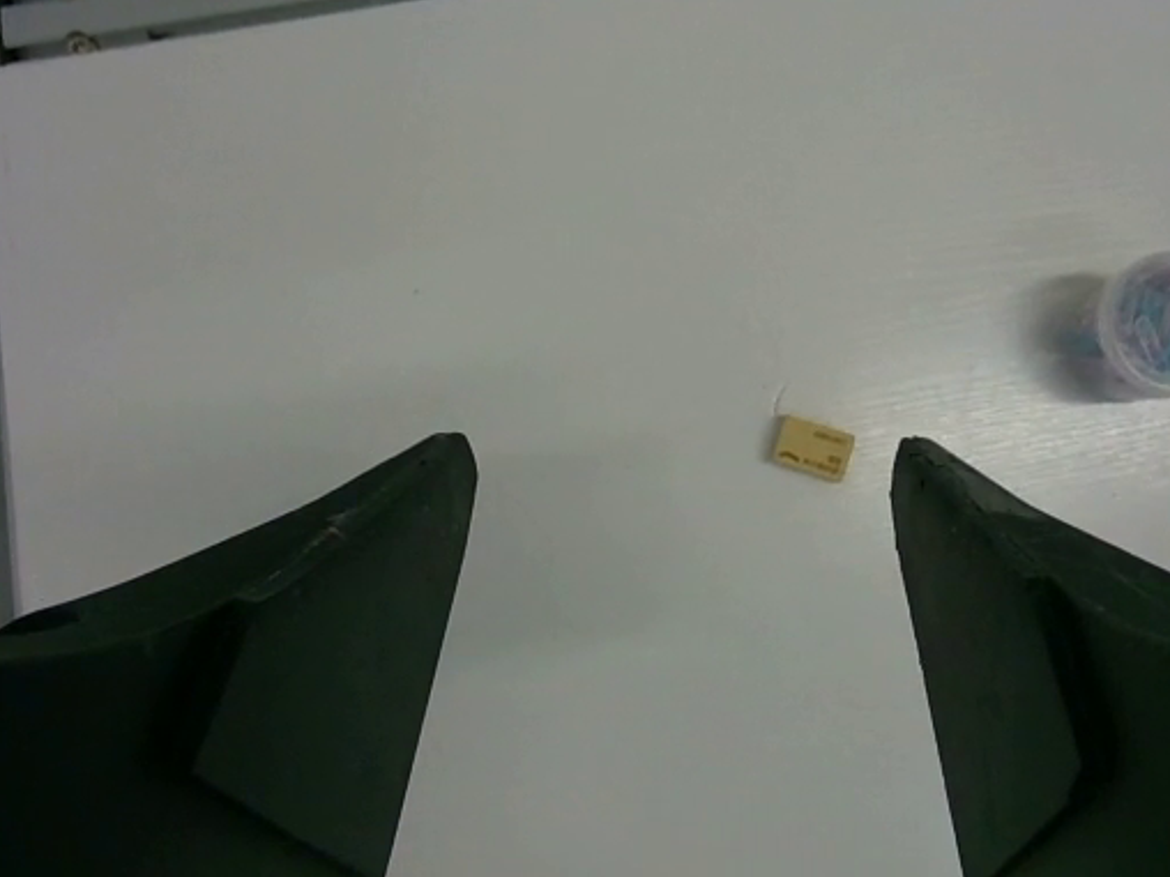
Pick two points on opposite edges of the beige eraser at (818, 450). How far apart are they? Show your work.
Actual span ≈ 3.2 cm
Endpoints: (778, 438), (848, 459)
Apparent span = √((848 − 778)² + (459 − 438)²) = 73 px
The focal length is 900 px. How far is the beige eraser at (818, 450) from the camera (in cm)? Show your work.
Depth = focal length × actual span ÷ apparent span = 900 × 3.2 ÷ 73 = 39.5 cm
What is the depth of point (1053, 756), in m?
0.08
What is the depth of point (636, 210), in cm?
41.6
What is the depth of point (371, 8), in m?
0.44
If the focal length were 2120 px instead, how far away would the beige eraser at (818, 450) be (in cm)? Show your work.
Depth = focal length × actual span ÷ apparent span = 2120 × 3.2 ÷ 73 = 92.9 cm
